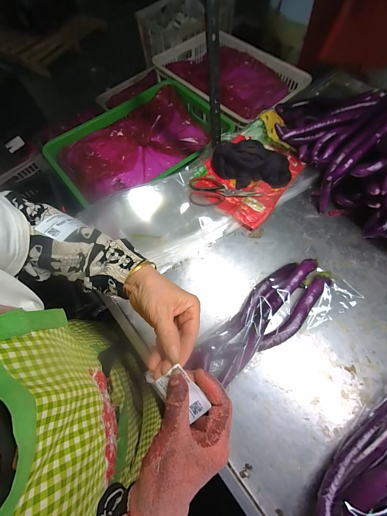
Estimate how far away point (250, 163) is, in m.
0.546
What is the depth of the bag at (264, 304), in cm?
44.3
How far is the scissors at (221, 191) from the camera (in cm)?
57.5
